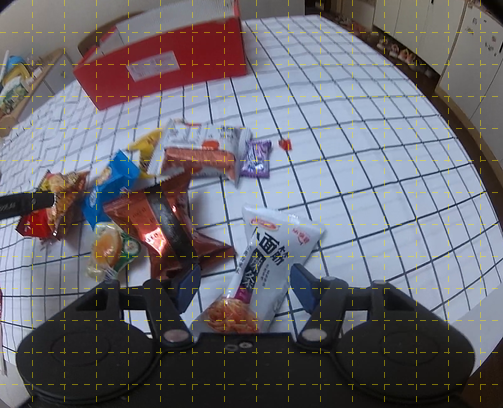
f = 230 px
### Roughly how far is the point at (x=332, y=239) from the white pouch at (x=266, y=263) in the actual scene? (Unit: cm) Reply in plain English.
In the real scene, the point at (x=332, y=239) and the white pouch at (x=266, y=263) are separated by 7.4cm, point to point.

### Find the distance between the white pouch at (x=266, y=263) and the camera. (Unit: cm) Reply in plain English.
By my estimate, the white pouch at (x=266, y=263) is 17.1cm from the camera.

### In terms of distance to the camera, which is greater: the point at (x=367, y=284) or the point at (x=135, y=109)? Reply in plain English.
Between the point at (x=367, y=284) and the point at (x=135, y=109), the one lying at greater depth is the point at (x=135, y=109).

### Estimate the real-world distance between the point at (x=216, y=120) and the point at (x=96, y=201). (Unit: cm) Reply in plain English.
The distance from the point at (x=216, y=120) to the point at (x=96, y=201) is 18.0cm.

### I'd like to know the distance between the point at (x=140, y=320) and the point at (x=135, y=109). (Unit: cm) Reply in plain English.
The straight-line distance between the point at (x=140, y=320) and the point at (x=135, y=109) is 31.9cm.

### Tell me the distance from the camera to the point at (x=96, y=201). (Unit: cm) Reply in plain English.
The range from the camera to the point at (x=96, y=201) is 22.3cm.

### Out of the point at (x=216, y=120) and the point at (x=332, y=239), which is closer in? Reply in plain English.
Between the point at (x=216, y=120) and the point at (x=332, y=239), the lens is nearest to the point at (x=332, y=239).

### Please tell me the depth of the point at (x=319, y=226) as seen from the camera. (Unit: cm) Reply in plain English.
The camera's distance to the point at (x=319, y=226) comes out to 19.9cm.

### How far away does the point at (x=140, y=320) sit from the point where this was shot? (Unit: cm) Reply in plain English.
The depth of the point at (x=140, y=320) is 19.2cm.

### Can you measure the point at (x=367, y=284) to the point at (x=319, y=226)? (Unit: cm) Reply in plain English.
The point at (x=367, y=284) and the point at (x=319, y=226) are 7.0cm apart.

